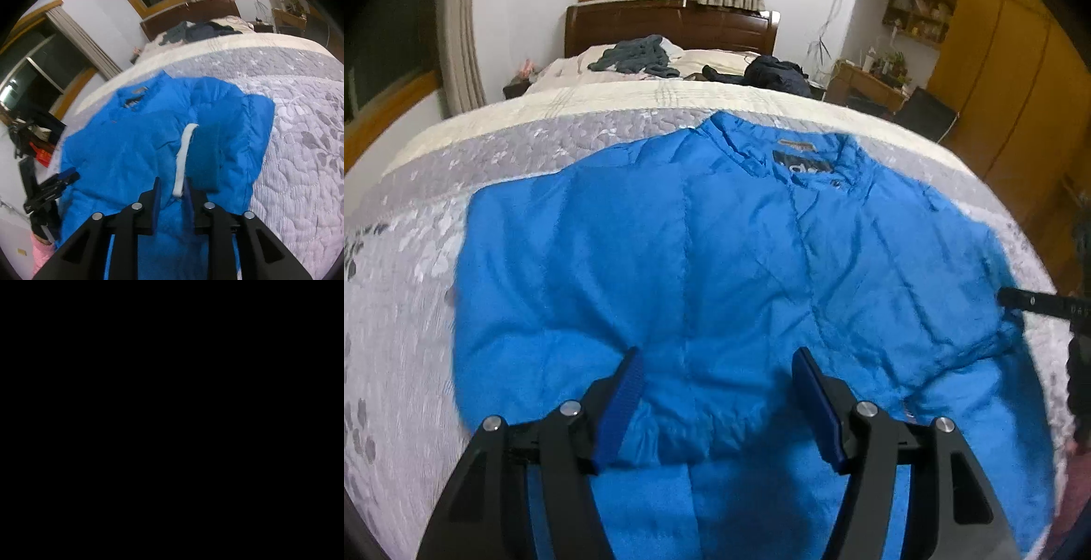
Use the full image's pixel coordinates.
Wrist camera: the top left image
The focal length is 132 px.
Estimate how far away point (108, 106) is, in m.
0.33
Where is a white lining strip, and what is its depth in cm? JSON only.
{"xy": [182, 155], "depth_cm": 12.0}
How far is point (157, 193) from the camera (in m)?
0.09
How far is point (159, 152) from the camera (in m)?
0.13
